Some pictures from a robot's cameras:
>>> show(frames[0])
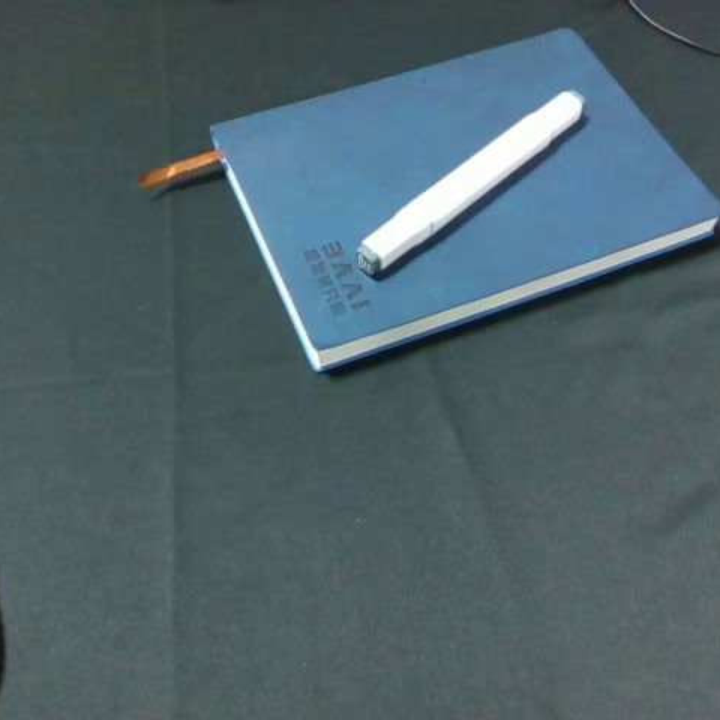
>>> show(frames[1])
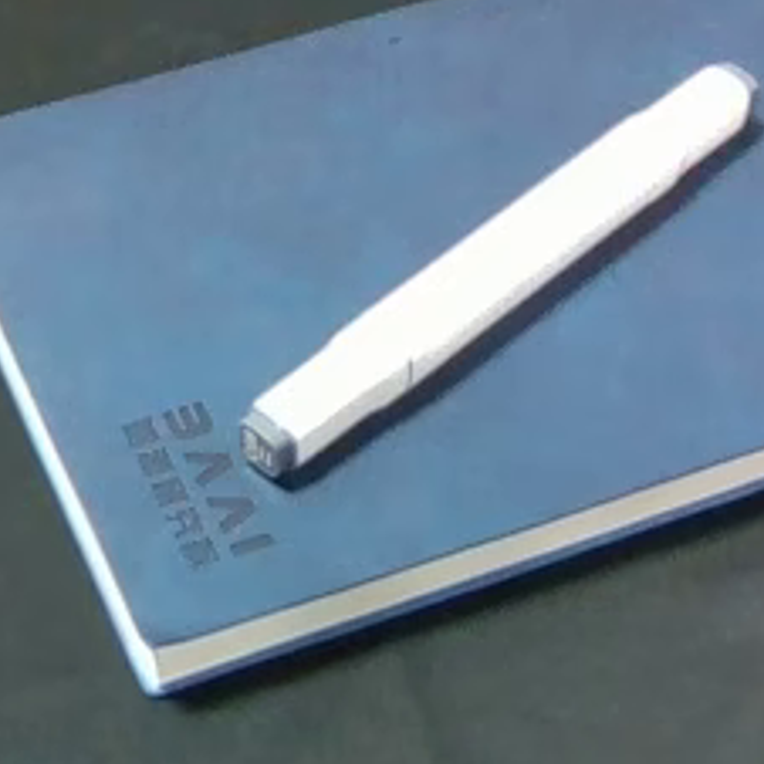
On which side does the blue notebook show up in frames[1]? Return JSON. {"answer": "left"}
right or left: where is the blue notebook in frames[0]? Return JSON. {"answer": "right"}
